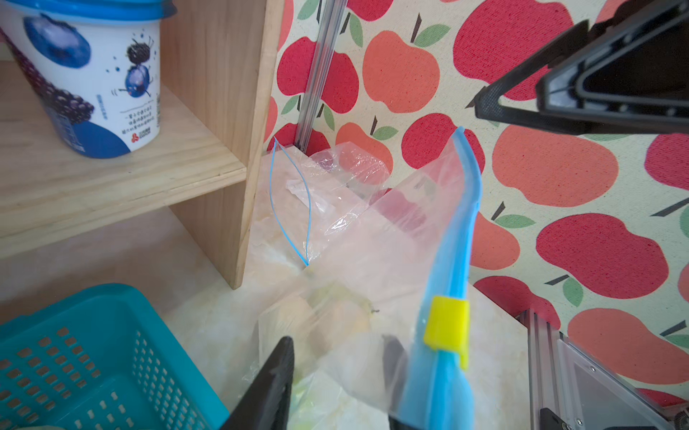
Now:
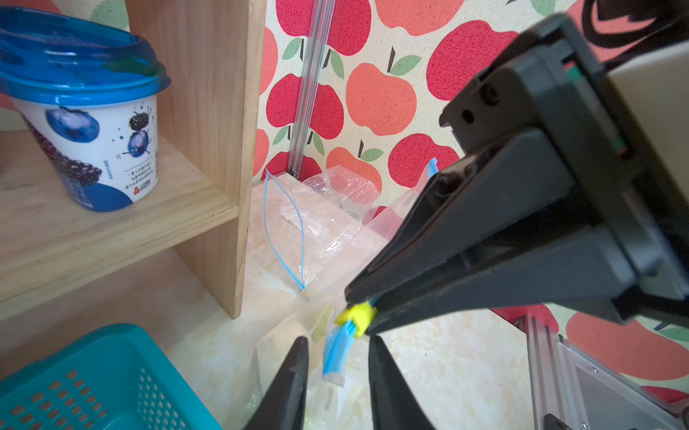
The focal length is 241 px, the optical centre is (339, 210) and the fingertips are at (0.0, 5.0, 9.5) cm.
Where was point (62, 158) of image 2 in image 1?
[47, 86]
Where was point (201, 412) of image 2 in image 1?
[198, 381]
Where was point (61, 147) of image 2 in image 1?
[45, 72]
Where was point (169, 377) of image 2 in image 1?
[165, 343]
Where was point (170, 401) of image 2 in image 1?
[166, 367]
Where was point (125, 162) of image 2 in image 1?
[122, 102]
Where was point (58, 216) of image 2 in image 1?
[45, 158]
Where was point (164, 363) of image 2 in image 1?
[160, 328]
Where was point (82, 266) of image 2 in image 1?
[70, 214]
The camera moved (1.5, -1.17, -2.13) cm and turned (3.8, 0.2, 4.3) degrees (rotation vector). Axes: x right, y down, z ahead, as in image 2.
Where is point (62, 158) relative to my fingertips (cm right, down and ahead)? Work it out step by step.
In image 1: (47, 86)
Lens distortion: small, but non-square pixels can throw off triangulation
Depth by eye ≈ 16.1 cm
Right of the camera ≈ -18.6 cm
Down from the camera ≈ -3.3 cm
Offset = (right, down, depth) - fingertips = (-18.6, -3.3, 16.1) - (0.0, 5.0, 9.5) = (-18.6, -8.3, 6.6) cm
Between the fingers? no
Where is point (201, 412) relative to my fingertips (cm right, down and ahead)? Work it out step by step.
In image 1: (198, 381)
Lens distortion: small
Without the rotation = (198, 381) rotated by (-3.8, -0.2, -4.3) degrees = (204, 418)
Disparity in y = 418 - 412 = 6 px, too small to triangulate
Depth by eye ≈ 20.5 cm
Right of the camera ≈ -11.8 cm
Down from the camera ≈ 16.2 cm
Offset = (right, down, depth) - fingertips = (-11.8, 16.2, 20.5) - (0.0, 5.0, 9.5) = (-11.8, 11.2, 11.0) cm
Between the fingers? no
